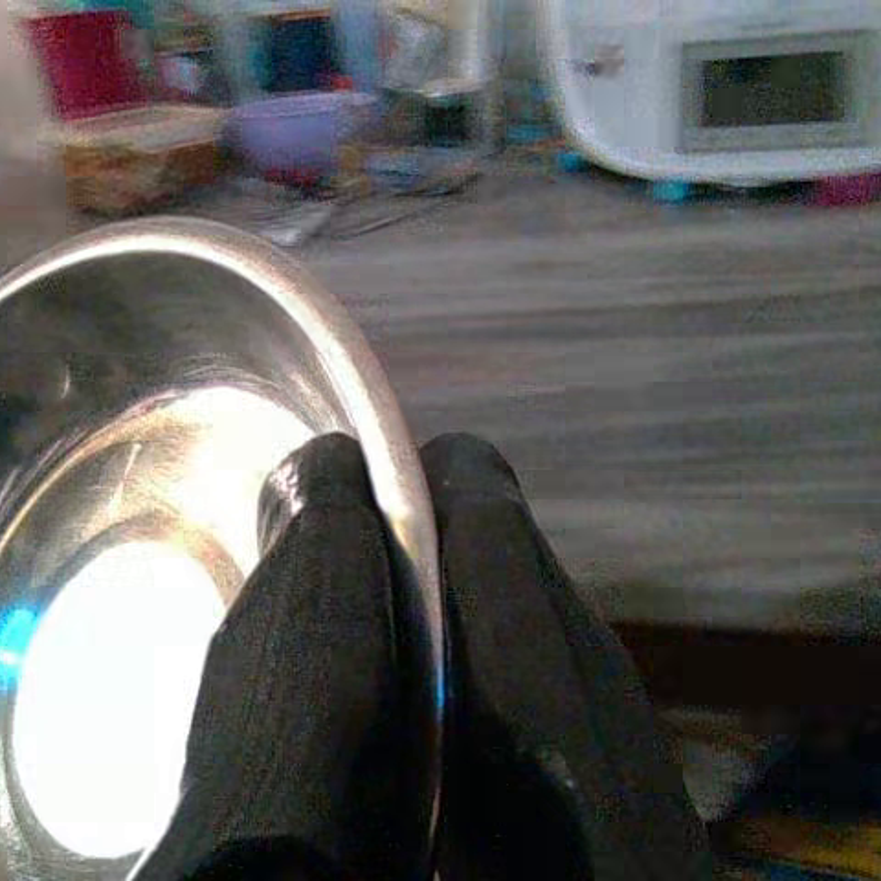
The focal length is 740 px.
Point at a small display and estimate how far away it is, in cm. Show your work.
Location: (760, 90)
Endpoints: (772, 55), (775, 123)
Span in the image = sqrt((775 - 772)^2 + (123 - 55)^2) = 68 px
True span: about 4.5 cm
Distance from the camera = focal length * true span / span in the image = 740 * 4.5 / 68 = 49.0 cm
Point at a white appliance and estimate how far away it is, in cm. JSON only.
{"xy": [674, 90], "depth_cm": 49.9}
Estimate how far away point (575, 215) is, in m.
0.47
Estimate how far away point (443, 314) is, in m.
0.36
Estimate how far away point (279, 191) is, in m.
0.61
